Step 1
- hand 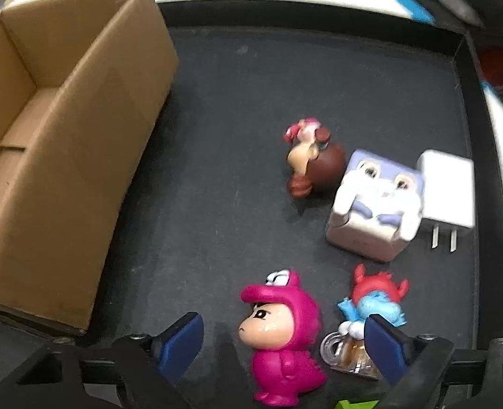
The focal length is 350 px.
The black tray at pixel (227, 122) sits 242 millimetres from the camera.
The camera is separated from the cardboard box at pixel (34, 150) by 123 millimetres.
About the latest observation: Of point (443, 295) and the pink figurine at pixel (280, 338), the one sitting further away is point (443, 295).
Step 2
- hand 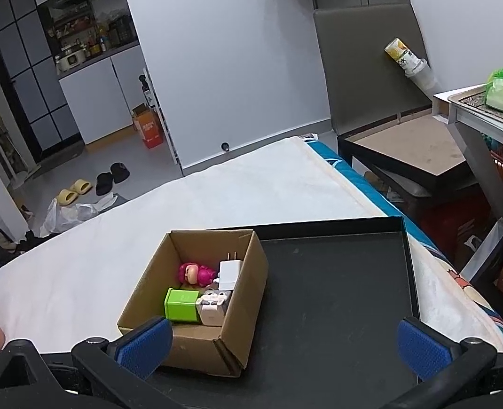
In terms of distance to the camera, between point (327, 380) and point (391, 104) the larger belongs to point (391, 104).
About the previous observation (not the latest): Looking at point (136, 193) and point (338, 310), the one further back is point (136, 193).
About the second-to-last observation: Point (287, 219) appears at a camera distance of 206 millimetres.
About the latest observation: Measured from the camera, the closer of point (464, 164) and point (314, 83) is point (464, 164).
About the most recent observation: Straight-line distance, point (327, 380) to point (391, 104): 880 millimetres.
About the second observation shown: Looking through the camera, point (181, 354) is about 404 millimetres away.
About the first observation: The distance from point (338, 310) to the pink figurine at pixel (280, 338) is 45 millimetres.
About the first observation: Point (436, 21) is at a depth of 382 millimetres.
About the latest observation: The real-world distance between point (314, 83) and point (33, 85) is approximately 2717 millimetres.
